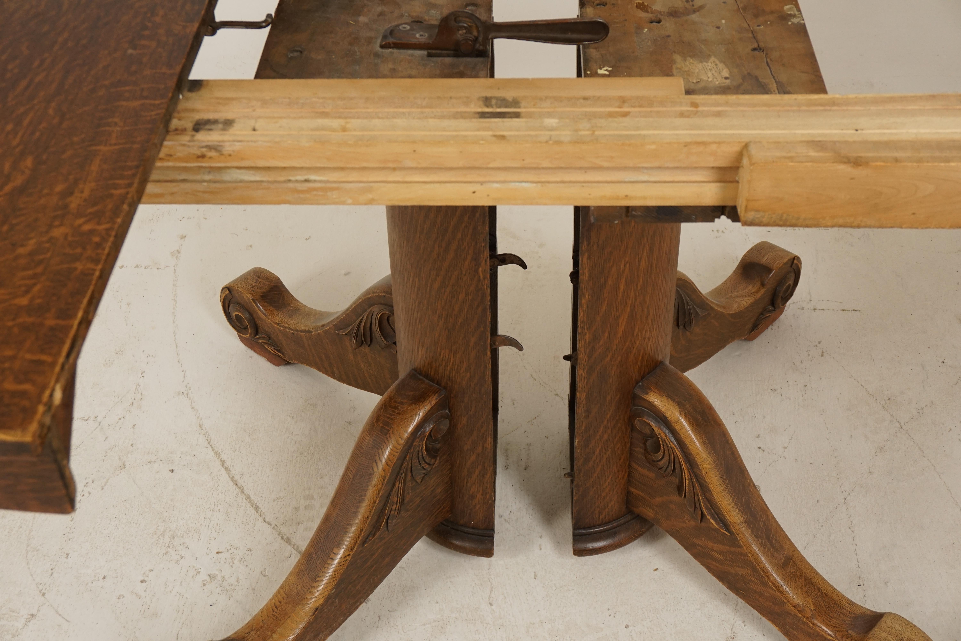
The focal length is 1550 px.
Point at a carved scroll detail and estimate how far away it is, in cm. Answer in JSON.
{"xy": [414, 468], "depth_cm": 185.0}
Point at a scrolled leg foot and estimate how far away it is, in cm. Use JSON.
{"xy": [316, 330], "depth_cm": 216.0}
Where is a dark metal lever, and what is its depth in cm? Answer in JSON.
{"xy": [482, 32], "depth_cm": 160.8}
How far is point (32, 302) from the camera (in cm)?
124.3
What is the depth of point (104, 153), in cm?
134.1
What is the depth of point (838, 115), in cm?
139.5
